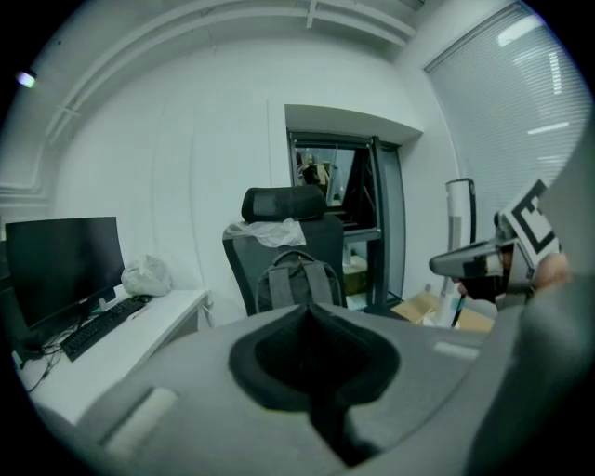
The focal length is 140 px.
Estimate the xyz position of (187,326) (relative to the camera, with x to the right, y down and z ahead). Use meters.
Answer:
(-0.777, 0.612, 0.698)

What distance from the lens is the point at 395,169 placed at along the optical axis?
131.6cm

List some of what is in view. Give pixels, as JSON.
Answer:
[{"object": "backpack", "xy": [295, 281]}]

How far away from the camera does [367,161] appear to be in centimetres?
120.1

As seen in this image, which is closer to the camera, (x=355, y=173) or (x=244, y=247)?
(x=244, y=247)

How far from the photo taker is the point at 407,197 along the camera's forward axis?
1309 millimetres

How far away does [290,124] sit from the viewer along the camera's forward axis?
933mm

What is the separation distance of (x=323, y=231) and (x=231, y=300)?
757 mm

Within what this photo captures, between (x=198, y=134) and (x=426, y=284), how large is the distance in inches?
93.08

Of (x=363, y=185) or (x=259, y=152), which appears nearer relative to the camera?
(x=259, y=152)

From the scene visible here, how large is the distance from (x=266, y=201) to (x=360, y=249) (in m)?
1.942

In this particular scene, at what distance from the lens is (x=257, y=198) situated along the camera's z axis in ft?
1.981

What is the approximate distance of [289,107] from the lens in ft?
2.455

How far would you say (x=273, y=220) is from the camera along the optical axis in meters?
0.622

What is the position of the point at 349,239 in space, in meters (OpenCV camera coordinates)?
(0.420, 0.021, 1.204)

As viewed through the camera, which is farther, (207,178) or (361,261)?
(361,261)

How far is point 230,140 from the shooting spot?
2.345ft

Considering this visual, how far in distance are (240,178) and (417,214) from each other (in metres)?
1.642
